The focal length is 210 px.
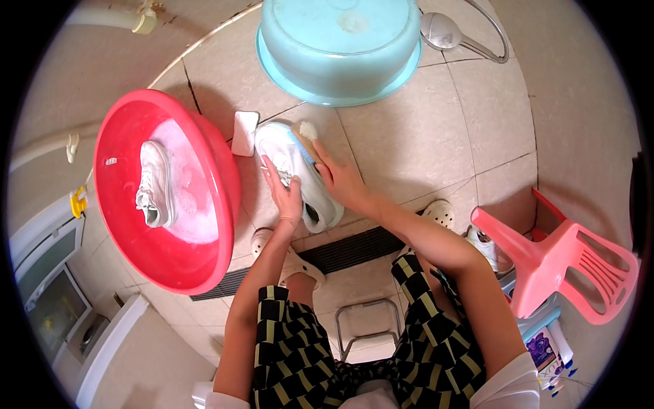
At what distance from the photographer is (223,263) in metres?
0.366

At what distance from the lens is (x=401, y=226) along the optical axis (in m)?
0.333

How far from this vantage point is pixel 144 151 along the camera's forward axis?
408 mm

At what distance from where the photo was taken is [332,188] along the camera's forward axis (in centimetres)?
40.3

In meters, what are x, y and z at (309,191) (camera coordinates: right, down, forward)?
(-0.038, -0.027, 0.425)

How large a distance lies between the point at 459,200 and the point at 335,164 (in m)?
0.385

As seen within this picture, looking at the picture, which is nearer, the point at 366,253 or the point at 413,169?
the point at 413,169

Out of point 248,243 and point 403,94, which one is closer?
point 403,94

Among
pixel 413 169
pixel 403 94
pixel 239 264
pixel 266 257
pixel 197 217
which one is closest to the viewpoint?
pixel 266 257

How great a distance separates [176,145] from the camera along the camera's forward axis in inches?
17.81

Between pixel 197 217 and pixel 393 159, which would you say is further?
pixel 197 217

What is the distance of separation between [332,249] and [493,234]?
1.539 ft

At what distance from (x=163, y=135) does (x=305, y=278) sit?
1.901ft

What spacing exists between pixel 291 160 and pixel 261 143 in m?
0.075

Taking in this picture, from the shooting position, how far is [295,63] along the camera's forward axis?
300 millimetres

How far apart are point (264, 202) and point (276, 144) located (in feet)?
0.593

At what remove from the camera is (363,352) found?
0.808 m

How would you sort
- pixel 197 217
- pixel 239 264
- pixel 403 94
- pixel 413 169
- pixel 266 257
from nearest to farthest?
1. pixel 266 257
2. pixel 403 94
3. pixel 413 169
4. pixel 197 217
5. pixel 239 264

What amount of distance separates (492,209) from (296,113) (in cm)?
63.4

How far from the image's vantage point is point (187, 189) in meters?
0.503

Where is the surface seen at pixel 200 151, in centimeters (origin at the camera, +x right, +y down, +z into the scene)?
(-20.3, -8.5, 28.2)

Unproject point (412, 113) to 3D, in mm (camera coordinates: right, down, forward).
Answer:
(201, -219, 437)

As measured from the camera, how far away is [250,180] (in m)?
0.507
